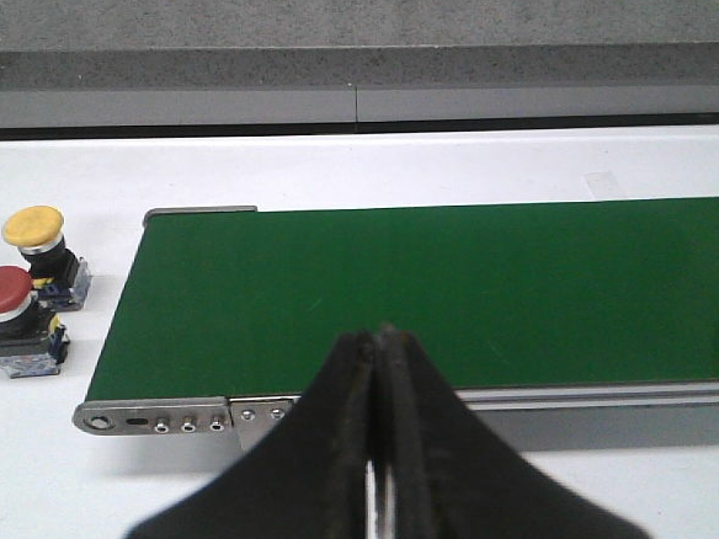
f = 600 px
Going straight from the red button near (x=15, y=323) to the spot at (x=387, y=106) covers 37.8 centimetres.
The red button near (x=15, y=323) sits 38.4 centimetres from the camera.
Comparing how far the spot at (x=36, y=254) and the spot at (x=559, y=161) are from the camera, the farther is the spot at (x=559, y=161).
